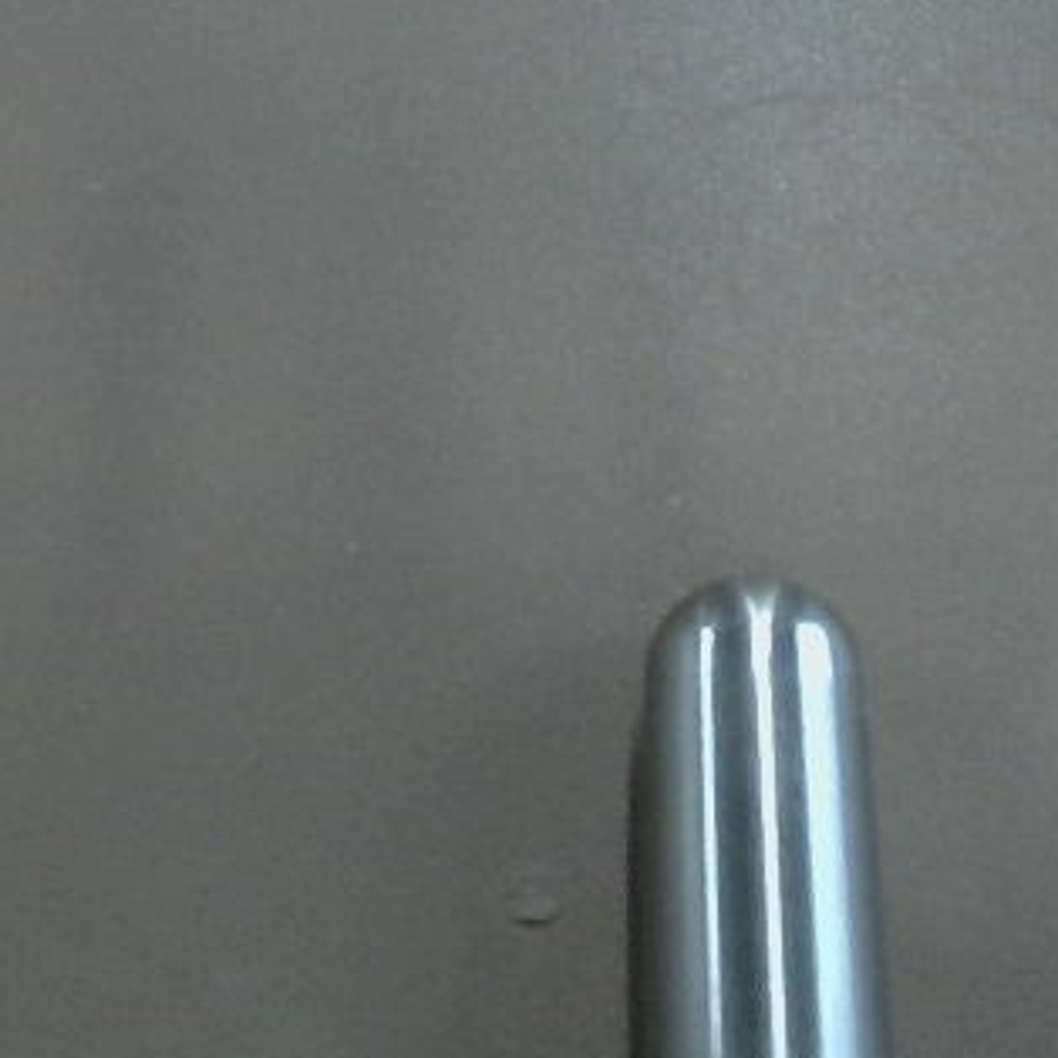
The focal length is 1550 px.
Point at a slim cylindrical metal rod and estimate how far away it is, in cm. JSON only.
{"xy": [756, 881], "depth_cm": 13.8}
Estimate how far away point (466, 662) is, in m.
0.18
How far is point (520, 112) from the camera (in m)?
0.21
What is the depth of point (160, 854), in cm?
17.6
